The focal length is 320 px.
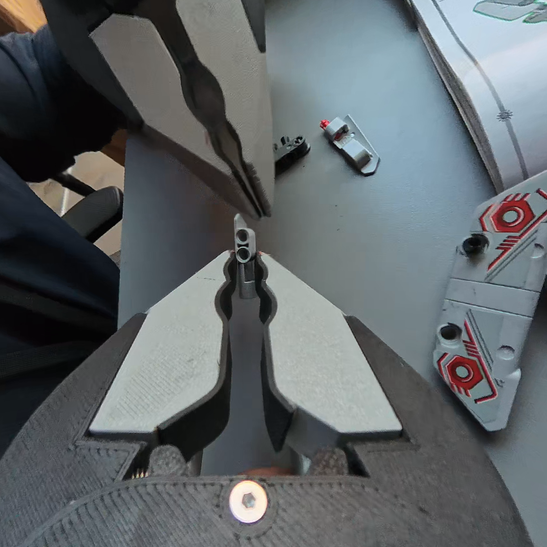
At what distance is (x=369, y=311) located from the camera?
5.60 inches

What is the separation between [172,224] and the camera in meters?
0.229

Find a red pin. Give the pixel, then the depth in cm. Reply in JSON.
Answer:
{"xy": [325, 124], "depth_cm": 18.1}

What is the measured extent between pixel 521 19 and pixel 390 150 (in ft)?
0.197

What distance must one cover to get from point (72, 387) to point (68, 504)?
0.026 meters

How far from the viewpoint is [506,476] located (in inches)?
4.16

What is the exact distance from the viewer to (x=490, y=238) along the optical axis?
112 millimetres

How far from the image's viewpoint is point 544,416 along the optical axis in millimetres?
107

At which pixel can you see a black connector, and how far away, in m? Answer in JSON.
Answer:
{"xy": [292, 147], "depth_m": 0.183}

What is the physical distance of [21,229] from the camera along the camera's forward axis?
25.0cm

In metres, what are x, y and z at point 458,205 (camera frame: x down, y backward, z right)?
(-0.027, -0.139, 0.075)

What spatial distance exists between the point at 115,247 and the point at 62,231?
1.327 meters

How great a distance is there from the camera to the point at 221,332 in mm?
88

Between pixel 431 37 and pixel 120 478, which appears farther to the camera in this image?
pixel 431 37

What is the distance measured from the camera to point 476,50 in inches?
5.39

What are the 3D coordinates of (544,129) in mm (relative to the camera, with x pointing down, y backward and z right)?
(-47, -115, 88)

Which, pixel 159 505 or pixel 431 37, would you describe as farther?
pixel 431 37
